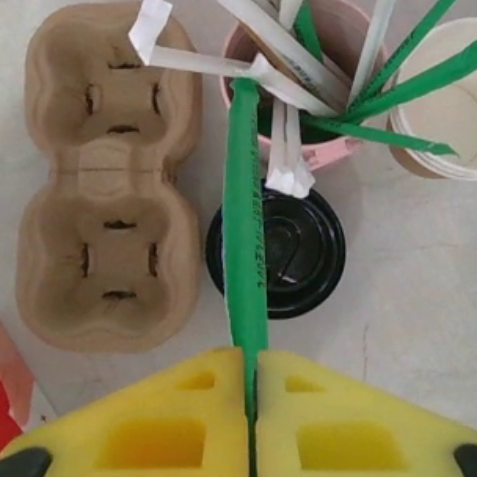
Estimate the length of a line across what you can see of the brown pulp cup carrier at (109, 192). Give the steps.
Real span ≈ 21.3 cm
Endpoints: (109, 3), (109, 350)
Apparent span = 350 - 3 = 347 px
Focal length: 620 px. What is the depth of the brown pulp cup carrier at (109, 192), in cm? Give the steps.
Distance = focal length × real span / apparent span = 620 × 21.3 / 347 = 38.1 cm
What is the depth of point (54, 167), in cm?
37.9
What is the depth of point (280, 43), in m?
0.316
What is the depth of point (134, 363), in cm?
43.3
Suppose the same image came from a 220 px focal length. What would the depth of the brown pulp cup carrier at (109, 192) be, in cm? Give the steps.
Distance = focal length × real span / apparent span = 220 × 21.3 / 347 = 13.5 cm
